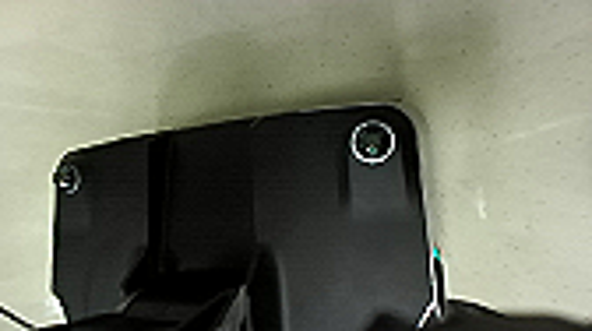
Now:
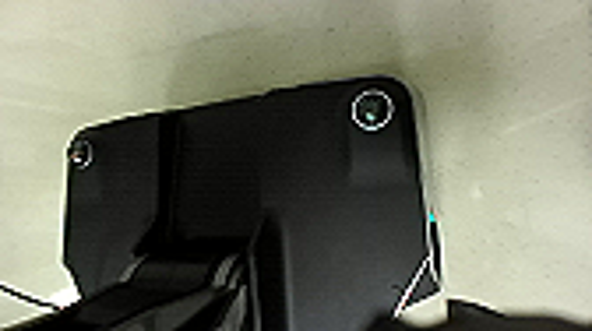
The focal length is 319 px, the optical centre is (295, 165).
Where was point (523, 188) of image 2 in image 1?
[529, 209]
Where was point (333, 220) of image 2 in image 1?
[331, 257]
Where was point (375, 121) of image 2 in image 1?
[375, 154]
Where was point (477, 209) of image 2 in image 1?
[481, 230]
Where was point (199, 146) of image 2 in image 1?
[191, 170]
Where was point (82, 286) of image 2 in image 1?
[72, 317]
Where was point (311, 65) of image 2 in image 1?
[309, 78]
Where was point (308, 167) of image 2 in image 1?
[305, 200]
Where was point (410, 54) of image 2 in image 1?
[412, 68]
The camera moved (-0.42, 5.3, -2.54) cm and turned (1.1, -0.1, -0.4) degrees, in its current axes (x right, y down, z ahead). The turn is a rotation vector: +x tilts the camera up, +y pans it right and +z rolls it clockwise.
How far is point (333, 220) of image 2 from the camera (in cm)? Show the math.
In image 1: (331, 257)
Lens distortion: small
With the camera's turn undone = (331, 257) rotated by (-1.1, 0.1, 0.4) degrees = (331, 264)
Parallax in y = 264 − 220 = 44 px
Pixels from centre = 264 − 165 = 99 px
Depth = (focal length × move down − pixels from centre × move ahead) ÷ parallax = (319 × 5.3 − 99 × (-2.54)) ÷ 44 = (1690.7 − (-251.46)) ÷ 44 = 1942.16 ÷ 44 = 44.1 cm
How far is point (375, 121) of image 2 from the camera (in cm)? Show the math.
In image 1: (375, 154)
Lens distortion: small
With the camera's turn undone = (375, 154) rotated by (-1.1, 0.1, 0.4) degrees = (376, 161)
Parallax in y = 161 − 121 = 40 px
Pixels from centre = 161 − 165 = -4 px
Depth = (focal length × move down − pixels from centre × move ahead) ÷ parallax = (319 × 5.3 − (-4) × (-2.54)) ÷ 40 = (1690.7 − 10.16) ÷ 40 = 1680.54 ÷ 40 = 42.0 cm
